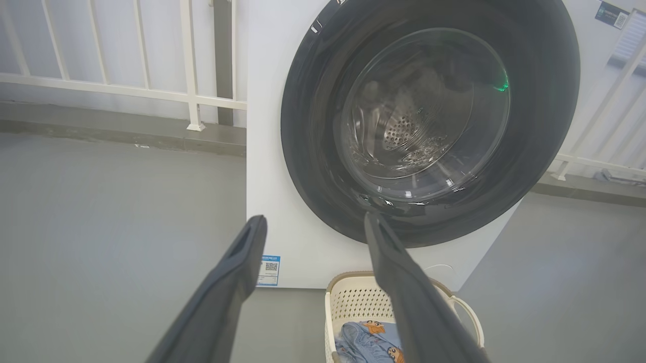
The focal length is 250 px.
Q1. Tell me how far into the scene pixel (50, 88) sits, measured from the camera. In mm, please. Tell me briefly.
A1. The depth of pixel (50, 88) is 1002 mm.

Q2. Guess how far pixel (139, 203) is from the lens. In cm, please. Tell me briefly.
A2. The depth of pixel (139, 203) is 77.0 cm.

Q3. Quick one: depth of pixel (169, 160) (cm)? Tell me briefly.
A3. The range from the camera to pixel (169, 160) is 99.9 cm.

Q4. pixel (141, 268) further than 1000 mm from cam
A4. no

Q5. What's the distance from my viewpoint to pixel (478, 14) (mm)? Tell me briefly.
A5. Pixel (478, 14) lies at roughly 337 mm from the camera.

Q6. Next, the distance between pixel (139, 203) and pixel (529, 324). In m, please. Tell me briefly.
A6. The actual distance between pixel (139, 203) and pixel (529, 324) is close to 1.158 m.

